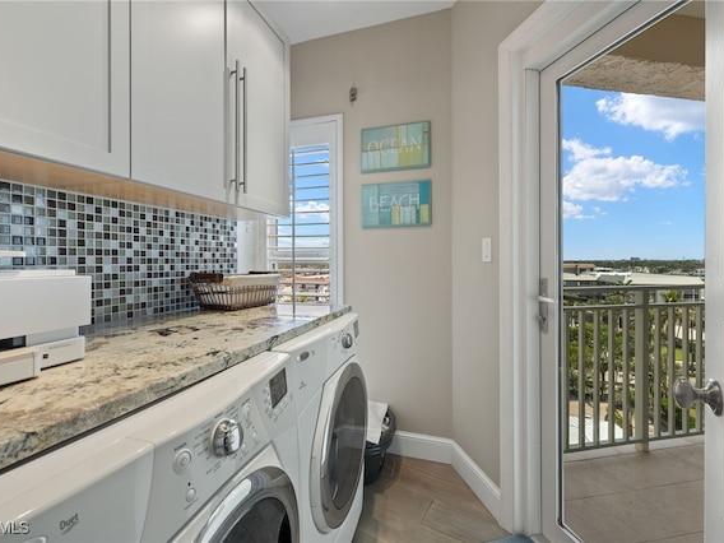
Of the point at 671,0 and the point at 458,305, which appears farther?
the point at 458,305

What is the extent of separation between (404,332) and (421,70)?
5.31ft

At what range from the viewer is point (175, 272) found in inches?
62.4

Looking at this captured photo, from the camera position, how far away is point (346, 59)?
243cm

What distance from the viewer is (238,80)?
4.67ft

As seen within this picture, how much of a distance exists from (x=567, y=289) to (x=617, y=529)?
2.81ft

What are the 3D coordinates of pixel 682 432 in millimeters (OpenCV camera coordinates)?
(878, 443, 1046)

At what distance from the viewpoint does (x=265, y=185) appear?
5.44 ft

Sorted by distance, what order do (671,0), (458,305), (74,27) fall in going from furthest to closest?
(458,305), (671,0), (74,27)

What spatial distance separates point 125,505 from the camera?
0.45m

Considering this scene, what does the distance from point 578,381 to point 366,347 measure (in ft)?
4.09

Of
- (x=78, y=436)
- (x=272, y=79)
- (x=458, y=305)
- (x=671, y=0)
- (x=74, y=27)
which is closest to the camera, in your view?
(x=78, y=436)

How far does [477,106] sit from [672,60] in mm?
920

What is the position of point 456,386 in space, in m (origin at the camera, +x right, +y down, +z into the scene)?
(0.55, 0.67, 2.16)

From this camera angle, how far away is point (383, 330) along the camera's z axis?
2387 millimetres

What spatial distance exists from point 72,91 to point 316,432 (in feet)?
3.44

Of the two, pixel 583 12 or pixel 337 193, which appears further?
pixel 337 193

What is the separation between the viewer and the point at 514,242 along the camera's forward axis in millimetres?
1624

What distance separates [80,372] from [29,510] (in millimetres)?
386

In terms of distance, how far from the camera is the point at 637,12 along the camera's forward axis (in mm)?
1136

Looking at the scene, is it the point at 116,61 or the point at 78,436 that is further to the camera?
the point at 116,61

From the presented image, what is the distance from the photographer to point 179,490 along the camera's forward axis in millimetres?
527

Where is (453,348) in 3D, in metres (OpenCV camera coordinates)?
(0.54, 0.46, 2.21)
